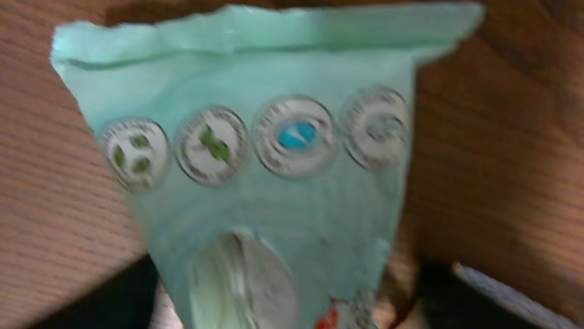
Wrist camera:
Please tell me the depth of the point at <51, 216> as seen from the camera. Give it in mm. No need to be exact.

About 87 millimetres.

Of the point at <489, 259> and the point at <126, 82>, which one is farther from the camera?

The point at <489, 259>.

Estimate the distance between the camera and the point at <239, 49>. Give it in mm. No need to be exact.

About 67 millimetres.

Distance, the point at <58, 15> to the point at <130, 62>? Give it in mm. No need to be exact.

About 23 millimetres.

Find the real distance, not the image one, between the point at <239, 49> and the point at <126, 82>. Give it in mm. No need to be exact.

About 27 millimetres.

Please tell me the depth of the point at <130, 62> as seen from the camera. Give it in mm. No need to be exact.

About 67 millimetres.

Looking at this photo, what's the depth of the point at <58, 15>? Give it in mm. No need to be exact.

About 70 millimetres.

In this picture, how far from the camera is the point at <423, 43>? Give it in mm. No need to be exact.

About 71 millimetres.

